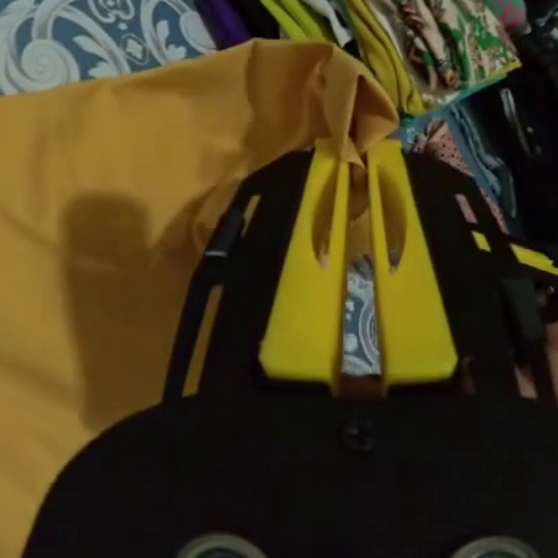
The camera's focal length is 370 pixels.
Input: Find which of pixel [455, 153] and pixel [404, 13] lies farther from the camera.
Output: pixel [455, 153]
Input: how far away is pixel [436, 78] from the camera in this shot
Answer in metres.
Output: 0.254
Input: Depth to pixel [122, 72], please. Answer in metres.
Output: 0.299
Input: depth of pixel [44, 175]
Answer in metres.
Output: 0.253
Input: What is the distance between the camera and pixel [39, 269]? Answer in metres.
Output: 0.254
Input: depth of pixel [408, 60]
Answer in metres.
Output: 0.258
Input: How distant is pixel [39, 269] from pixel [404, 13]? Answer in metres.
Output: 0.348
